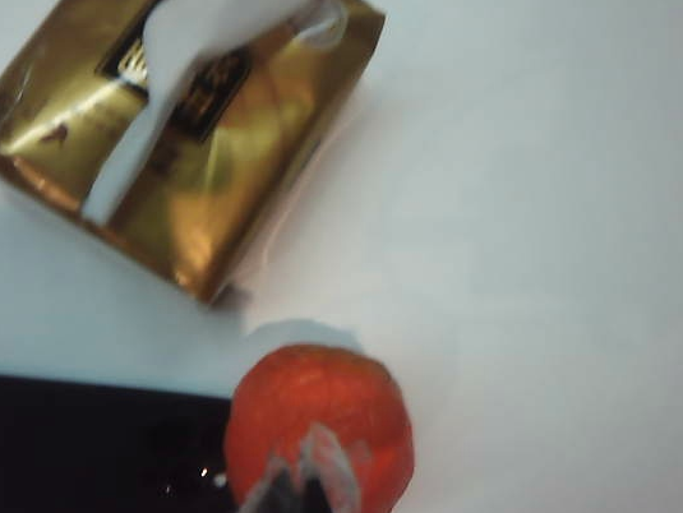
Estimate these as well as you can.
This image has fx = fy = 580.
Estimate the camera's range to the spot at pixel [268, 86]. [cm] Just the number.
21.0

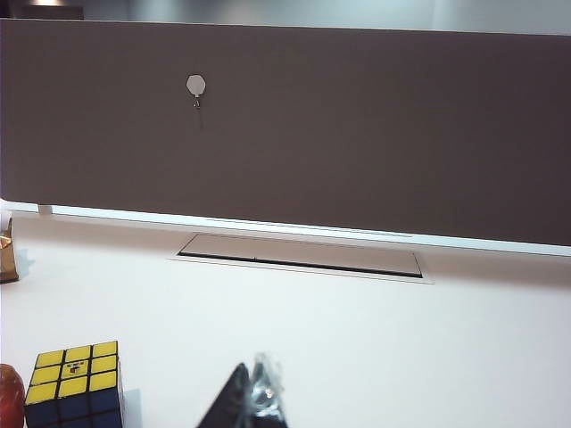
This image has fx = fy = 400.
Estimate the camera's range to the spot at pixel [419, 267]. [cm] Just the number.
62.1

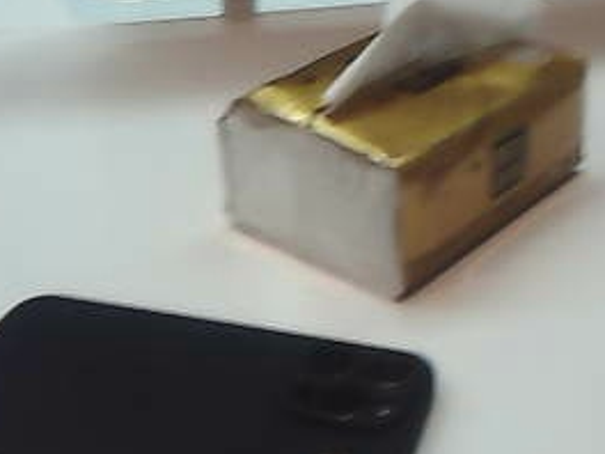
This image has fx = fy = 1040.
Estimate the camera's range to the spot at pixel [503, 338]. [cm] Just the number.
37.7

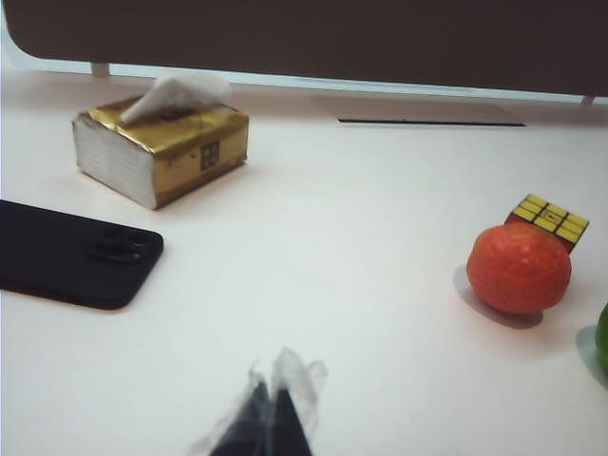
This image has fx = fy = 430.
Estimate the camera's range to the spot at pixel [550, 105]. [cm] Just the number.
91.8

